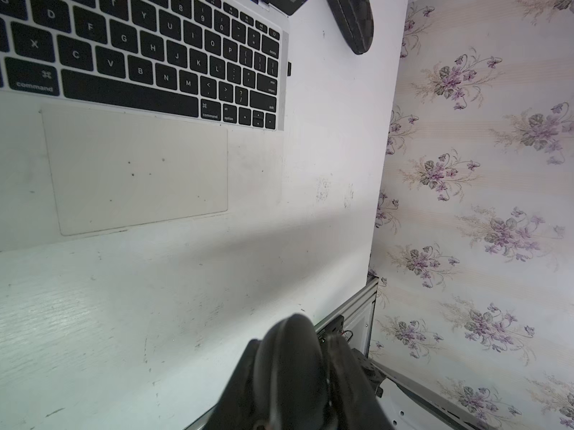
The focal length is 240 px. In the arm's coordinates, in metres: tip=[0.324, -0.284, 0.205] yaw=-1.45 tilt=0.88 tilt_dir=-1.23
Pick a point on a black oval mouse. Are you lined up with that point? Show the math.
Black oval mouse: pixel (291, 357)
Where the gripper would land if lowered straight down: (300, 348)
Gap right in the image ≈ -0.013 m
Gap up in the image ≈ 0.010 m, ignoring height (the point only appears below the landing spot because of the viewpoint)
Image right, in the arm's axes = (cos(yaw), sin(yaw)) = (cos(-1.45), sin(-1.45)) = (0.121, -0.993)
Image up, in the arm's axes = (-sin(yaw), cos(yaw)) = (0.993, 0.121)
Move = gap right * image right + gap up * image up = -0.013 * (0.121, -0.993) + 0.010 * (0.993, 0.121) = (0.008, 0.014) m
Target = tip + move = (0.324, -0.284) + (0.008, 0.014) = (0.332, -0.270) m
Length of the move = sqrt(0.008^2 + 0.014^2) = 0.016 m
Lined up (within 0.02 m)? 0.016 < 0.02, so yes
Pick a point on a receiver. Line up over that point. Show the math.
Receiver: pixel (289, 68)
Where the gripper would land if lowered straight down: (300, 348)
Gap right in the image ≈ 0.196 m, ignoring height (the point only appears left of the landing spot because of the viewpoint)
Gap up in the image ≈ 0.149 m
Image right, in the arm's axes = (cos(yaw), sin(yaw)) = (cos(-1.45), sin(-1.45)) = (0.121, -0.993)
Image up, in the arm's axes = (-sin(yaw), cos(yaw)) = (0.993, 0.121)
Move = gap right * image right + gap up * image up = 0.196 * (0.121, -0.993) + 0.149 * (0.993, 0.121) = (0.172, -0.177) m
Target = tip + move = (0.324, -0.284) + (0.172, -0.177) = (0.496, -0.461) m
Length of the move = sqrt(0.172^2 + (-0.177)^2) = 0.247 m
Lined up before the move (within 0.02 m)? 0.247 >= 0.02, so no
